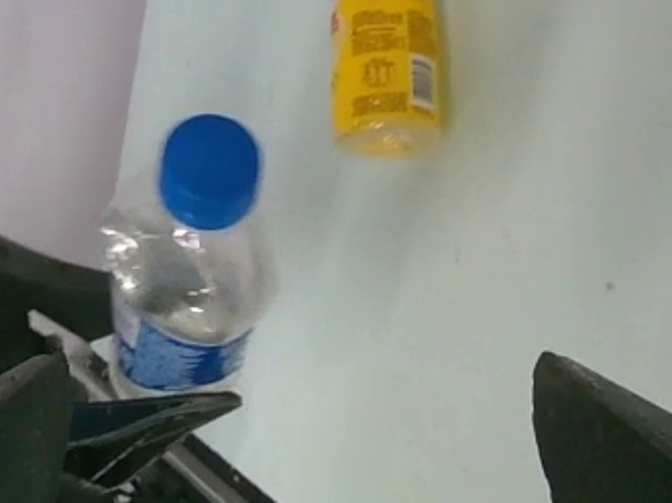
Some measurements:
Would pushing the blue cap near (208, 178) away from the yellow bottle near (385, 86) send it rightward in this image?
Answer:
no
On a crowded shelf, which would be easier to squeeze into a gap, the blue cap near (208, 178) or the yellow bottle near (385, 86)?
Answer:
the blue cap
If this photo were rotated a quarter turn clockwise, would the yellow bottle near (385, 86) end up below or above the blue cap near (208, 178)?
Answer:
below
